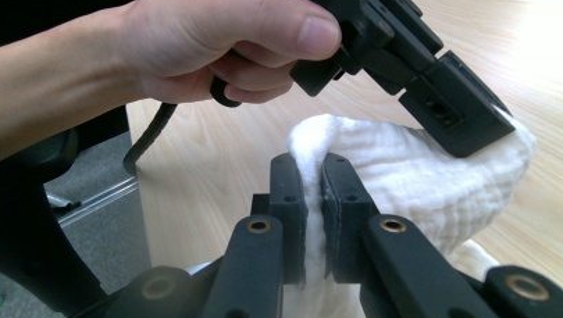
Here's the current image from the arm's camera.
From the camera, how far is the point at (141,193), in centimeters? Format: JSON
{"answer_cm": 27.3}
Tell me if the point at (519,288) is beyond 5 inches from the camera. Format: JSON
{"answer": false}
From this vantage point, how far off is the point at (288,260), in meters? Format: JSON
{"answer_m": 0.078}
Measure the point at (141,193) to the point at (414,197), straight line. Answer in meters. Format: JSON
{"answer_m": 0.242}
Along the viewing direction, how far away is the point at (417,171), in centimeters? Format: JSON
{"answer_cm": 11.4}
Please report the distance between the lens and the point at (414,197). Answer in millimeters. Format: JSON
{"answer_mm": 106}
